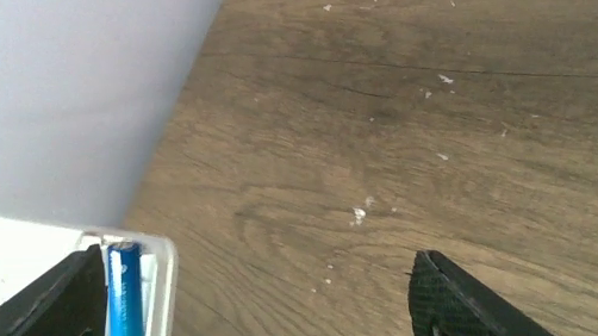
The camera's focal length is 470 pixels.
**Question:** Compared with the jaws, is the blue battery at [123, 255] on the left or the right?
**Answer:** Left, judging by the image.

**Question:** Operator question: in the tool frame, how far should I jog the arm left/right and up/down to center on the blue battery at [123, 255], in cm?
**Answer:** Move the gripper 4.7 cm to the left and 2.9 cm down.

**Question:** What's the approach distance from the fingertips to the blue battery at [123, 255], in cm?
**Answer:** 3.8 cm more.

